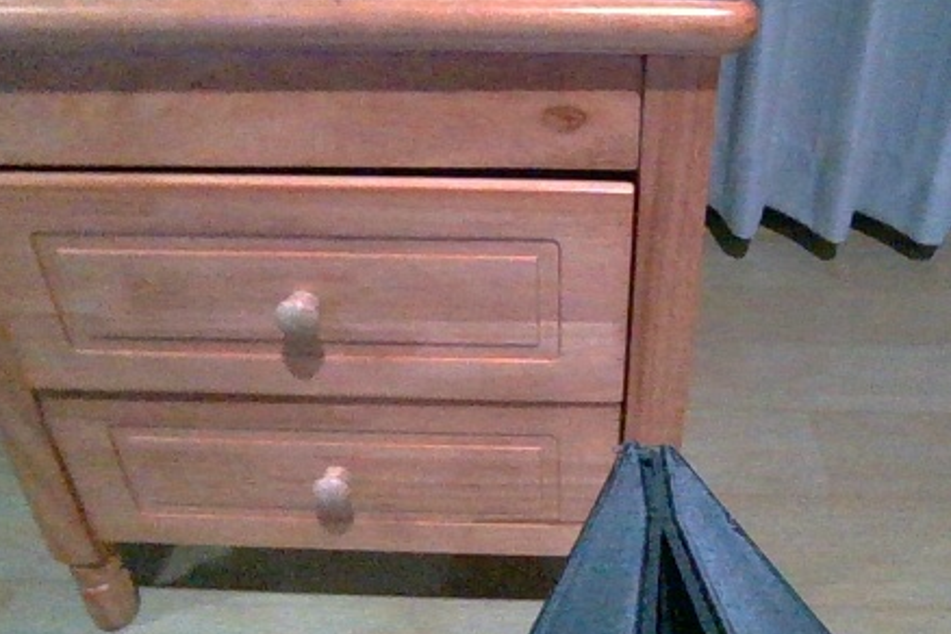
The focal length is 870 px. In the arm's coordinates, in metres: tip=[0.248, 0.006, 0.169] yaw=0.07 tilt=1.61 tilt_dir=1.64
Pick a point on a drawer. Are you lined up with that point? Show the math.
Drawer: at (448, 287)
Spot straight below the gripper: below the image
Gap right in the image ≈ -0.088 m
Gap up in the image ≈ 0.365 m
Image right, in the arm's axes = (cos(yaw), sin(yaw)) = (cos(0.07), sin(0.07)) = (0.998, 0.070)
Image up, in the arm's axes = (-sin(yaw), cos(yaw)) = (-0.070, 0.998)
Move = gap right × image right + gap up × image up = -0.088 × (0.998, 0.070) + 0.365 × (-0.070, 0.998) = (-0.113, 0.358) m
Target = tip + move = (0.248, 0.006) + (-0.113, 0.358) = (0.135, 0.364) m
Distance to move = √((-0.113)² + 0.358²) = 0.375 m
Lined up (within 0.02 m)? 0.375 ≥ 0.02, so no
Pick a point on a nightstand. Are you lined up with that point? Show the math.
Nightstand: at (313, 255)
Spot straight below the gripper: below the image
Gap right in the image ≈ -0.163 m
Gap up in the image ≈ 0.367 m
Image right, in the arm's axes = (cos(yaw), sin(yaw)) = (cos(0.07), sin(0.07)) = (0.998, 0.070)
Image up, in the arm's axes = (-sin(yaw), cos(yaw)) = (-0.070, 0.998)
Move = gap right × image right + gap up × image up = -0.163 × (0.998, 0.070) + 0.367 × (-0.070, 0.998) = (-0.188, 0.355) m
Target = tip + move = (0.248, 0.006) + (-0.188, 0.355) = (0.060, 0.361) m
Distance to move = √((-0.188)² + 0.355²) = 0.402 m
Lined up (within 0.02 m)? 0.402 ≥ 0.02, so no
